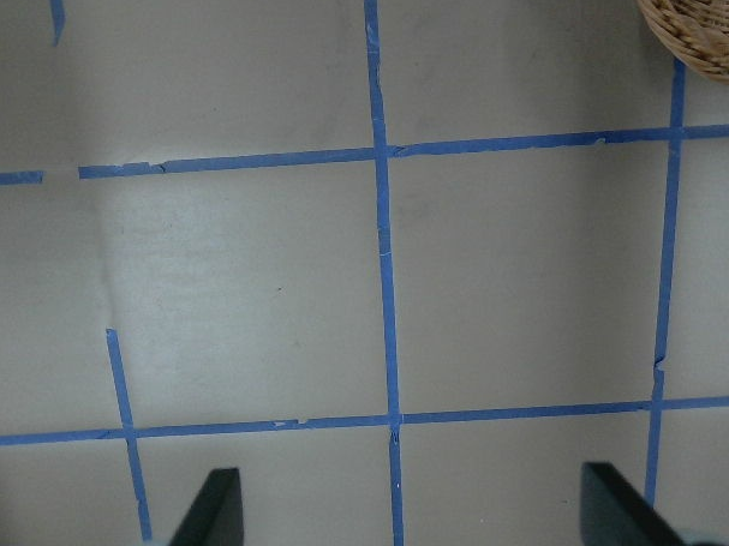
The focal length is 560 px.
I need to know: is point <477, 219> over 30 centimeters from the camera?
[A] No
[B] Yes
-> B
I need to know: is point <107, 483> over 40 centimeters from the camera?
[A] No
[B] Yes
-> B
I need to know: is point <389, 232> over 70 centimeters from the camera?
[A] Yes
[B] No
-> B
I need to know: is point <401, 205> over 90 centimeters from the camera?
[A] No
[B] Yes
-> A
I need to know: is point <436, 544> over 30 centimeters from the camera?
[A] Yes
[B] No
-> A
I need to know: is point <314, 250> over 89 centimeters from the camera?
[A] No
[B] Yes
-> A
